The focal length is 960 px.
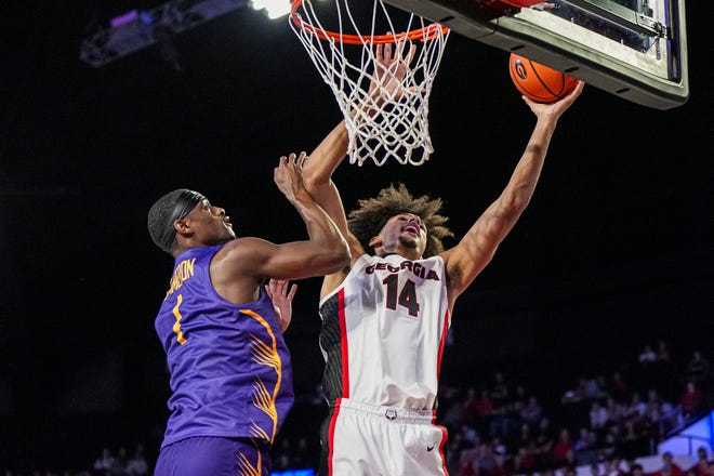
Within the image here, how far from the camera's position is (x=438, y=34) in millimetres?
4633

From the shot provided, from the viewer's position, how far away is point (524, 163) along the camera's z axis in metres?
4.41

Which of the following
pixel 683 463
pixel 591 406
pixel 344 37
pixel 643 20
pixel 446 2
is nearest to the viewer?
pixel 446 2

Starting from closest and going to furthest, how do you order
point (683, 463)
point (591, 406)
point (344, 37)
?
point (344, 37) → point (683, 463) → point (591, 406)

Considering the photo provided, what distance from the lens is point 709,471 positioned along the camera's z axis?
10148 millimetres

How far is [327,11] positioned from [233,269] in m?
7.69

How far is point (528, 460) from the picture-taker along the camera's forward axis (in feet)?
41.6

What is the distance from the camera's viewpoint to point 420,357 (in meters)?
3.99

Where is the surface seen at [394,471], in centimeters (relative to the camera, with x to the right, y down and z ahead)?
(14, 90, 372)

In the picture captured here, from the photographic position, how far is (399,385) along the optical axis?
389cm

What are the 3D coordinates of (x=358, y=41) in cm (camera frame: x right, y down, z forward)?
(1, -101, 495)

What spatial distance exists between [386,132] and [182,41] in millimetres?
8224

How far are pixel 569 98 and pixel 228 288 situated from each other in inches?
76.5

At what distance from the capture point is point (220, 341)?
3381 mm

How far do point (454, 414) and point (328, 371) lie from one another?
39.2ft

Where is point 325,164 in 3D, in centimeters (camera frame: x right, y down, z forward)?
(-14, -31, 413)

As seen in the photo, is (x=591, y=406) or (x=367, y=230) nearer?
(x=367, y=230)

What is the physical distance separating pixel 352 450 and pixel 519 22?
5.76 ft

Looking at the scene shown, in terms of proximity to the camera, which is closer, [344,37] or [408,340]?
[408,340]

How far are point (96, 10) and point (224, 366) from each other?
9.54 metres

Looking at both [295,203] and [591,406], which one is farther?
[591,406]

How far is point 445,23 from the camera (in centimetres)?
336

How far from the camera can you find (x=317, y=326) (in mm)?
19750
